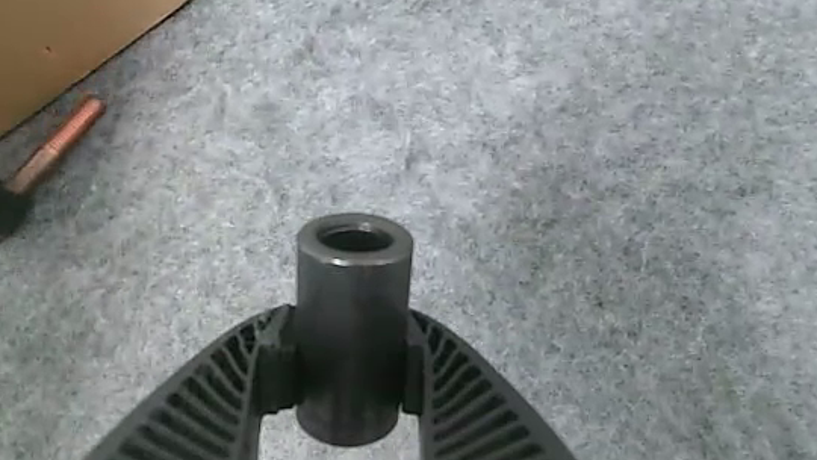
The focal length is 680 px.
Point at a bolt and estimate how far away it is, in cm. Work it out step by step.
Position in the image: (56, 144)
Edge pixels: (16, 191), (99, 99)
Apparent span = √((99 − 16)² + (191 − 99)²) = 124 px
Physical span ≈ 5.1 cm
Depth = focal length × physical span ÷ apparent span = 680 × 5.1 ÷ 124 = 28.0 cm
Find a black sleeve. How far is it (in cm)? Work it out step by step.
Position in the image: (353, 306)
Edge pixels: (344, 445), (357, 214)
Apparent span = √((357 − 344)² + (445 − 214)²) = 231 px
Physical span ≈ 4.3 cm
Depth = focal length × physical span ÷ apparent span = 680 × 4.3 ÷ 231 = 12.7 cm
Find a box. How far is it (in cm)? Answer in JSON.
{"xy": [26, 18], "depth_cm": 27.0}
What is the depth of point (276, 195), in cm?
26.0
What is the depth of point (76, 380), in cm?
25.4
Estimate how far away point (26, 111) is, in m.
0.304
